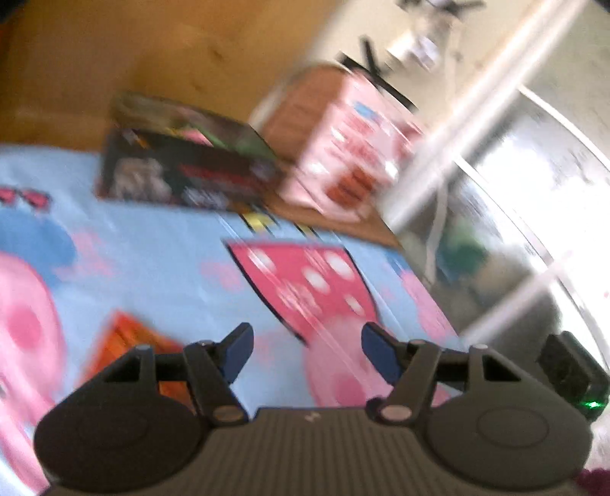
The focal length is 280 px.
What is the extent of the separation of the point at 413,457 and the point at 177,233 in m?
0.277

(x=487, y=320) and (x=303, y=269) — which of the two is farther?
(x=487, y=320)

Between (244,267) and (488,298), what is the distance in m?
0.540

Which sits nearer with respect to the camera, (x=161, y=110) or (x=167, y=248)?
(x=167, y=248)

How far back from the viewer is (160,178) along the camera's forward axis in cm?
24.5

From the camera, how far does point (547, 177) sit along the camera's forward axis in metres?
0.439

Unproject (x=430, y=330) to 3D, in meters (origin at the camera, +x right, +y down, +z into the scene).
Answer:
(0.194, 0.111, 0.429)

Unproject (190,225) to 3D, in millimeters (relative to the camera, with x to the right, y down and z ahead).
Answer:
(-129, -39, 282)

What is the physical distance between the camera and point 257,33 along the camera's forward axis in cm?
26.8

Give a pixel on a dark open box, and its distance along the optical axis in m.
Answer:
(183,172), 0.255 m

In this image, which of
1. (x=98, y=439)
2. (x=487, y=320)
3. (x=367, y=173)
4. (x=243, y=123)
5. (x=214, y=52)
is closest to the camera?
(x=98, y=439)

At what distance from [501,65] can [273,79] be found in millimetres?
557

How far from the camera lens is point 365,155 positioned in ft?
1.356

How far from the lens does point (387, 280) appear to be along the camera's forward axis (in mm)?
457

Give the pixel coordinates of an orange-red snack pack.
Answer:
[130,343]

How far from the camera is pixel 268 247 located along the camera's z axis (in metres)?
0.336

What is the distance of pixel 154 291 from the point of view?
203 millimetres

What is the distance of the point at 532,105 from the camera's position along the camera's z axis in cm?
44.4

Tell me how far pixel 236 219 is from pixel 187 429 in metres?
0.307
